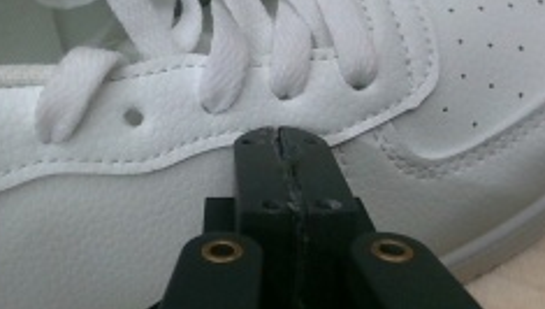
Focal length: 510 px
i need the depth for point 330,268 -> Point 330,268 sits about 78 millimeters away.
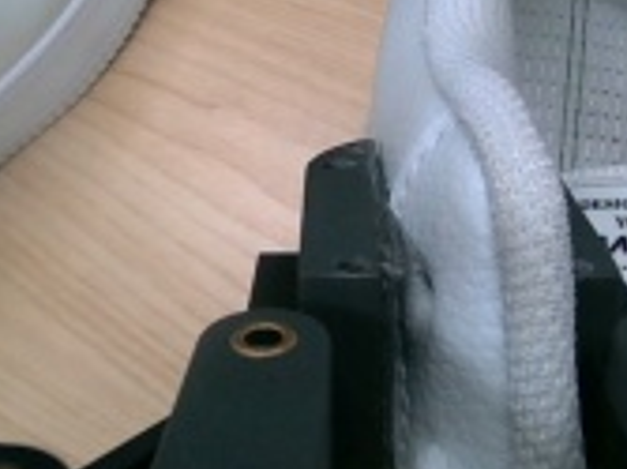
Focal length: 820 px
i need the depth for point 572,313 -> Point 572,313 sits about 77 millimeters away.
